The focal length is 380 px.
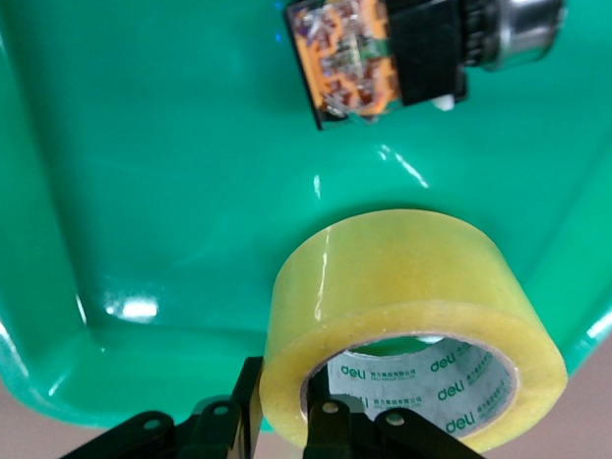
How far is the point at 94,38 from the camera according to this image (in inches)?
4.50

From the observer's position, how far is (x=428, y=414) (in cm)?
16.6

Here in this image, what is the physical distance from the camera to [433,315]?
0.112 m

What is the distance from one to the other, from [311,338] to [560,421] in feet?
0.847

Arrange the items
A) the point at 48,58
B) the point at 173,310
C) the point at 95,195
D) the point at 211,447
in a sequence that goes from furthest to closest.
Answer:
the point at 173,310
the point at 95,195
the point at 48,58
the point at 211,447

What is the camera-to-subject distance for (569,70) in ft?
0.411

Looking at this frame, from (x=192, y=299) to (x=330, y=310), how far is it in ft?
0.288

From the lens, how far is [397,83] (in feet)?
0.328

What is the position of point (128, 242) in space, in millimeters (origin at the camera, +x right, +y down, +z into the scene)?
(-74, 5, 159)

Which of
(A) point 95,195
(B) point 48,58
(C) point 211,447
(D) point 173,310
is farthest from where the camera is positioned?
(D) point 173,310

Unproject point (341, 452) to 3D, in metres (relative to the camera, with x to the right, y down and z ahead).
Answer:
(0.008, 0.053, 0.088)

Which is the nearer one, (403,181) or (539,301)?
(403,181)

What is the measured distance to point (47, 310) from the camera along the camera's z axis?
16.0cm

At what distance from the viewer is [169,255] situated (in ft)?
0.538

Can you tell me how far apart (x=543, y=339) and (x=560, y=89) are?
84mm

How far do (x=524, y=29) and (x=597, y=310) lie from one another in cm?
13.4

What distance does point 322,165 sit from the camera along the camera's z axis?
5.61 inches

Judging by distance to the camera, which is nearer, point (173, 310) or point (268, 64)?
point (268, 64)

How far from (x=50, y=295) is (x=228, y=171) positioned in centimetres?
9.4

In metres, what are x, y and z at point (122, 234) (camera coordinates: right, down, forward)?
(-0.075, 0.002, 0.156)

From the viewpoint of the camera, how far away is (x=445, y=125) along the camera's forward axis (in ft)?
0.443

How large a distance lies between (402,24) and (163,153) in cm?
9.0

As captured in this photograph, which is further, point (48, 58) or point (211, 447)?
point (48, 58)
